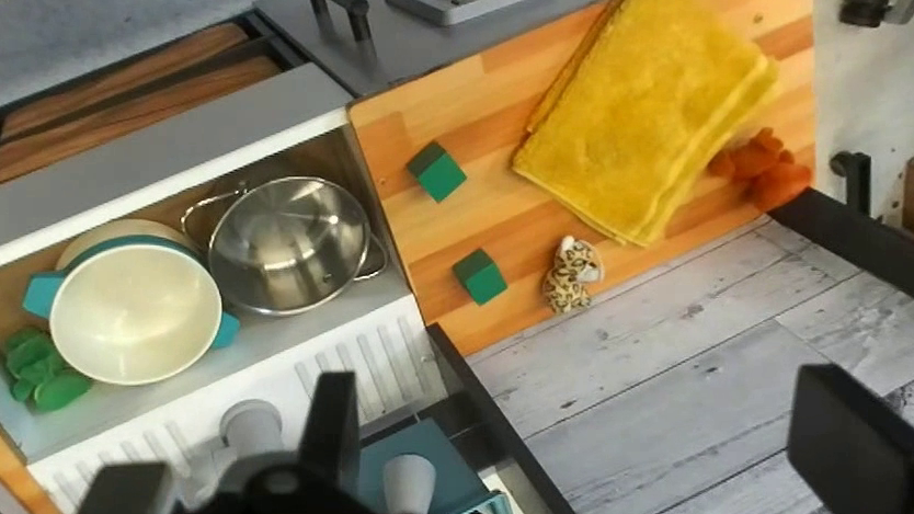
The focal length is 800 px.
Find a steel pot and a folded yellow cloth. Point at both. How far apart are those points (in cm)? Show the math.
Steel pot: at (288, 244), depth ≈ 66.3 cm
Folded yellow cloth: at (649, 102), depth ≈ 61.9 cm
Offset across the image ≈ 30.5 cm
Depth offset = 66.3 − 61.9 = 4.4 cm
Total distance = √(offset across the image² + depth offset²) = √(30.5² + 4.4²) = 30.8 cm
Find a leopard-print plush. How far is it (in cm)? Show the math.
Position in the image: (568, 285)
Opposite edges: (559, 313), (588, 242)
Size in pixels = √((588 − 559)² + (313 − 242)²) = 77 px
Physical size ≈ 6.4 cm
Depth = focal length × physical size ÷ size in pixels = 800 × 6.4 ÷ 77 = 66.5 cm
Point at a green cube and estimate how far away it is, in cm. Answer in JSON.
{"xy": [479, 275], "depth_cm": 64.2}
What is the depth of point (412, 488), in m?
0.583
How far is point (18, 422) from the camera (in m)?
0.621
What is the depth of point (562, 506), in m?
0.530
